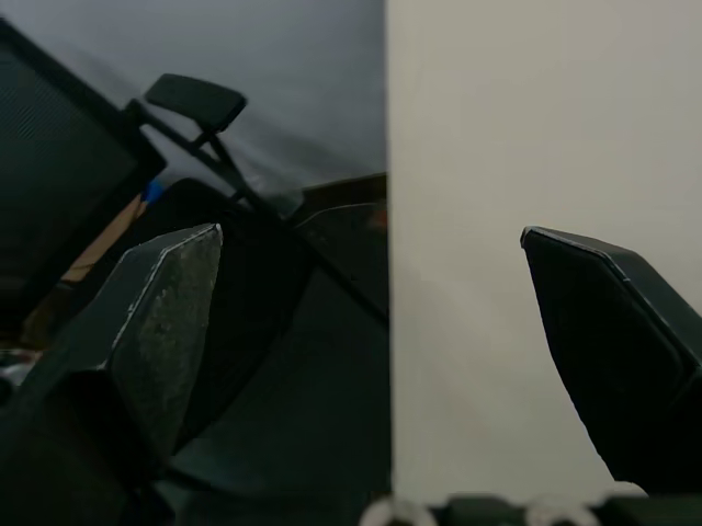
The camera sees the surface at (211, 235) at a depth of 10 centimeters.
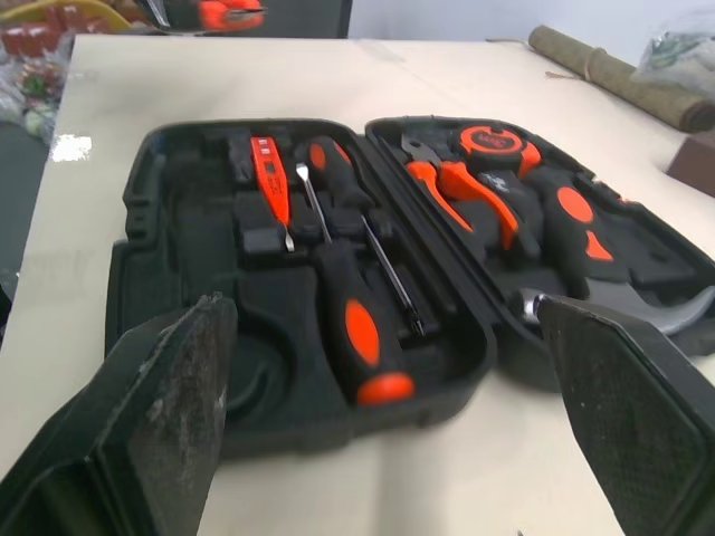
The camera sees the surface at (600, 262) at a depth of 22 centimeters.
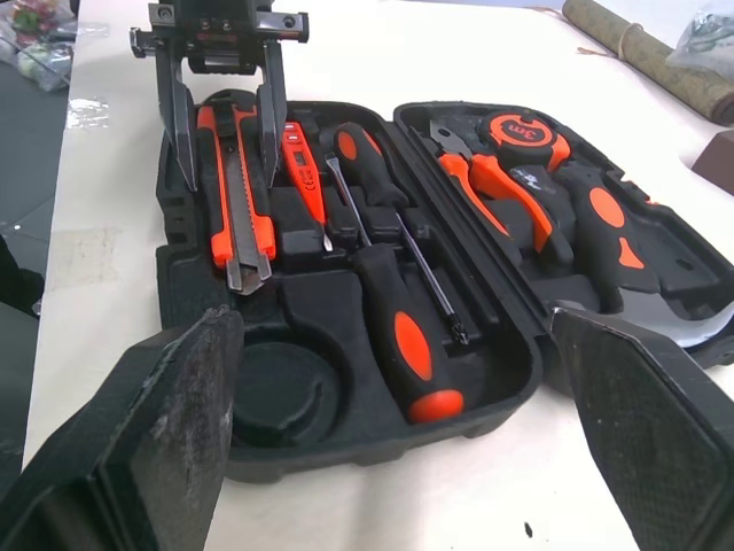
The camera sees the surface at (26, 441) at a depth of 16 centimeters.
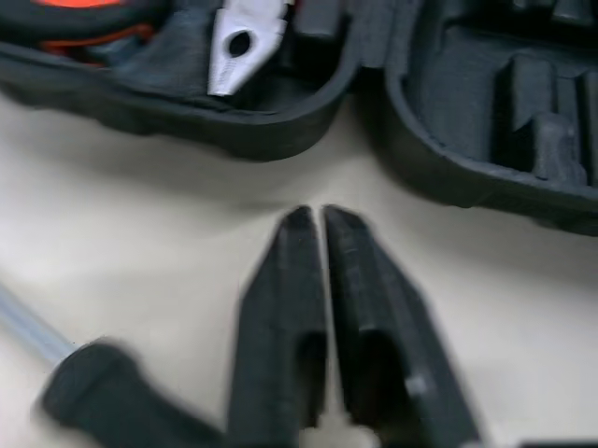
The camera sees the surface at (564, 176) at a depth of 11 centimeters.
